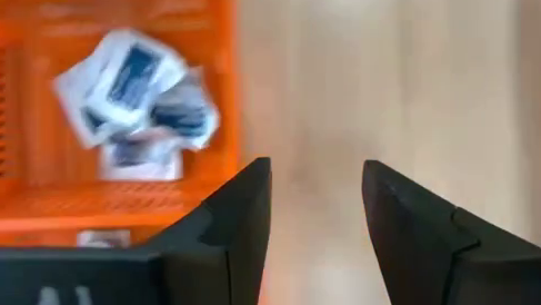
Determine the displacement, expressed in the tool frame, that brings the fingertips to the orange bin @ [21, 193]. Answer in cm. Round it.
16 cm left, then 5 cm down, then 7 cm forward

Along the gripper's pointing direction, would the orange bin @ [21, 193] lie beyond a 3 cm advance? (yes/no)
Yes

